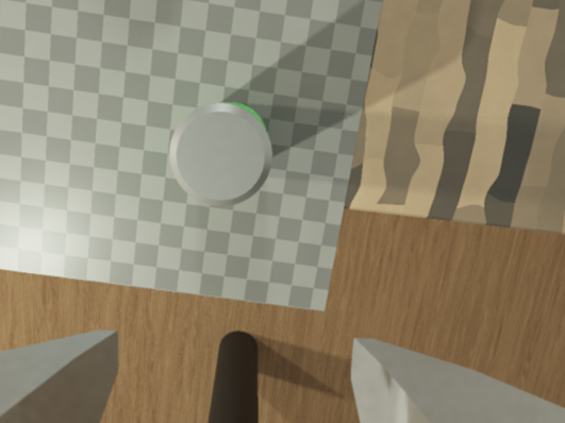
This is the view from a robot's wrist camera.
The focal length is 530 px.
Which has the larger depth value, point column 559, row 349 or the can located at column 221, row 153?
point column 559, row 349

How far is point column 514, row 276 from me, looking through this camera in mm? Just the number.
1206

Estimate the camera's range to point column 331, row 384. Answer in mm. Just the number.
1239

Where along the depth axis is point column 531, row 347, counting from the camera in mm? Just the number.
1243

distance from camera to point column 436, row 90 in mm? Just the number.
402

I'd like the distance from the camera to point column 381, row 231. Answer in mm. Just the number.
1169

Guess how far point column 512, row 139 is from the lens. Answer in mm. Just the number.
413

